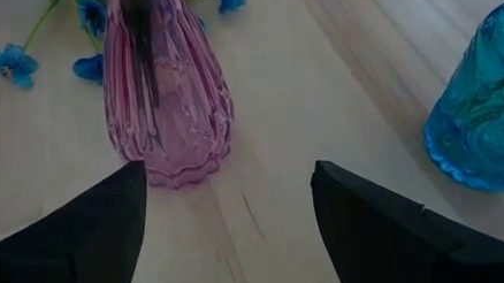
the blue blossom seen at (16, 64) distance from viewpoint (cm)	26
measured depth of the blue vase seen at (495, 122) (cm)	16
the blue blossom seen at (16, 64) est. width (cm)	2
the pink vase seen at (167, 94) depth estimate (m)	0.16
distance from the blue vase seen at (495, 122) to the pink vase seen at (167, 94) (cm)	14
